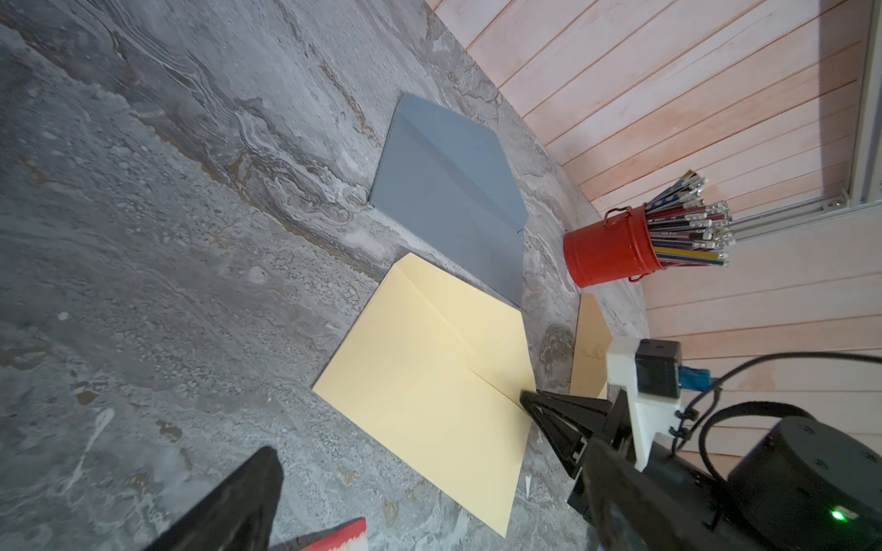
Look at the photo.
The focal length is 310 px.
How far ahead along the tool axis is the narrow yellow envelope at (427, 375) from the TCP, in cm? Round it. 13 cm
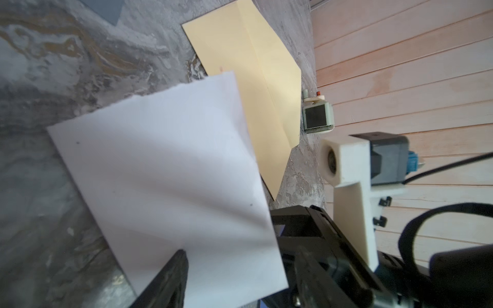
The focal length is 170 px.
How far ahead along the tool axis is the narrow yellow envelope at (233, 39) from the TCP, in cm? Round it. 16 cm
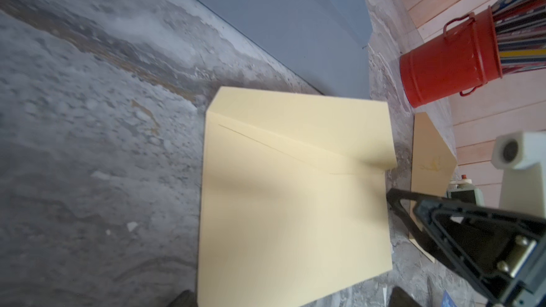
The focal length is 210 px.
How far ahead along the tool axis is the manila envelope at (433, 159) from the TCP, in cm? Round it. 23 cm
